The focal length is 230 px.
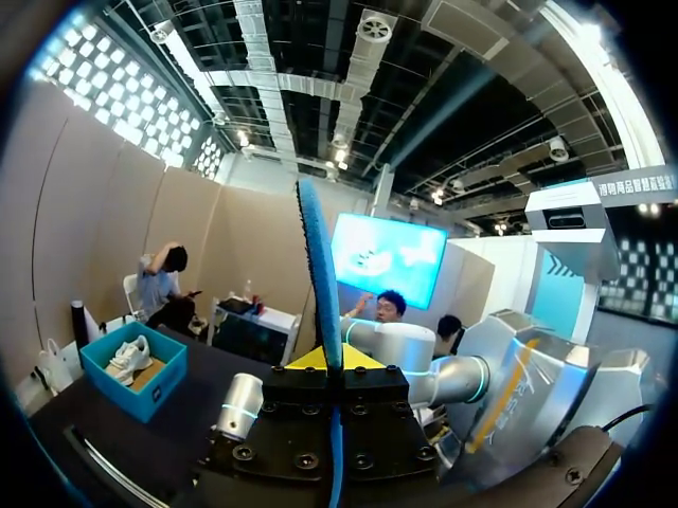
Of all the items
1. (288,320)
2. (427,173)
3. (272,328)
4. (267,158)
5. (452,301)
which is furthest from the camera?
(267,158)

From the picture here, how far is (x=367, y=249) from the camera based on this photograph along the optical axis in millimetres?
1965

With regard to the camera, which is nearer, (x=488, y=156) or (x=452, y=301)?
(x=452, y=301)

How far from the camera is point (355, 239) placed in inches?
80.43

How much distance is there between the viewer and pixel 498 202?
17.244 feet

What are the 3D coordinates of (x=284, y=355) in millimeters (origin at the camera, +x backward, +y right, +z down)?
(-1807, -463, 846)

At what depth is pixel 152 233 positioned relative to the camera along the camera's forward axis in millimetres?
1864

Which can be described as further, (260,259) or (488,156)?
(488,156)

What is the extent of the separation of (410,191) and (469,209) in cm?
214.2

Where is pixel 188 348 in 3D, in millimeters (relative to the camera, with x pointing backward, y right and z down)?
(-872, -744, 448)

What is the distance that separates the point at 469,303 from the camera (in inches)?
92.85

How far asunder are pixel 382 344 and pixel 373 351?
0.05 metres

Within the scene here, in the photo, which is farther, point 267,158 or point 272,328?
point 267,158

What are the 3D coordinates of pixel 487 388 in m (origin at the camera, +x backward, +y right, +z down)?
(-0.379, 0.362, 0.312)

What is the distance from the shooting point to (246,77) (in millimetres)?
3066

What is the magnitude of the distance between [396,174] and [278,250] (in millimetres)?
5406

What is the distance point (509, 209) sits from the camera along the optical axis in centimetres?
524.5

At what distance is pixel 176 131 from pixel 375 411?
22.019 ft

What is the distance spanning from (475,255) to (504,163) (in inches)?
132.02

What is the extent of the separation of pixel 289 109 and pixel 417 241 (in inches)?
191.20

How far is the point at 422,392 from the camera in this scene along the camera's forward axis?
0.36 meters

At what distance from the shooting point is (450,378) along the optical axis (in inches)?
15.29

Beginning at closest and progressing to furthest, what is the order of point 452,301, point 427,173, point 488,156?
point 452,301
point 488,156
point 427,173
